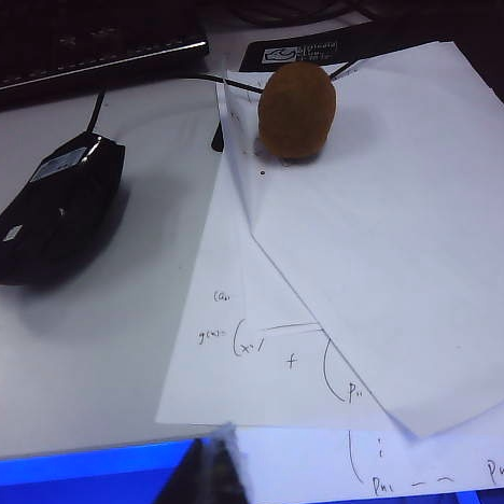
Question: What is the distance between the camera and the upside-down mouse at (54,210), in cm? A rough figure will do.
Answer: 26 centimeters

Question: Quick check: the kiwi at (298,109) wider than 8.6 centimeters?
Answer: no

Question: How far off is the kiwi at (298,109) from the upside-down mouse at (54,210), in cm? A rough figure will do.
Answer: 16 centimeters

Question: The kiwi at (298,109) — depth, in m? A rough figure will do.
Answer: 0.31 meters

